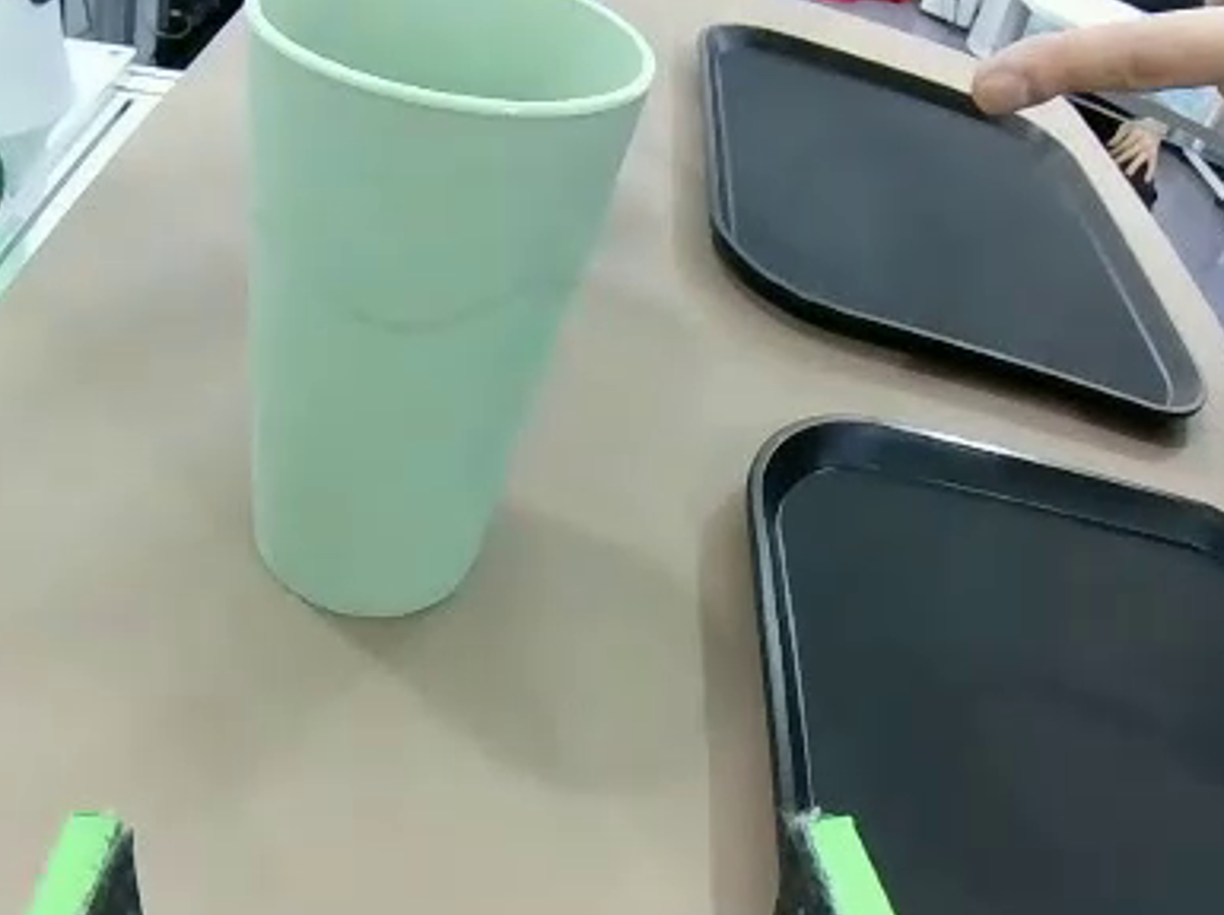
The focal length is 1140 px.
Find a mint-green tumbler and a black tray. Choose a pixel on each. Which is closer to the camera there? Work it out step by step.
Mint-green tumbler: pixel (443, 103), depth ≈ 19.8 cm
Black tray: pixel (1079, 706), depth ≈ 32.7 cm
Comparison: 19.8 < 32.7
Closer to the camera: mint-green tumbler
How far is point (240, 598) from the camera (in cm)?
31.0
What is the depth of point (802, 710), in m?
0.309
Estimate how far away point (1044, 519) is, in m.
0.390
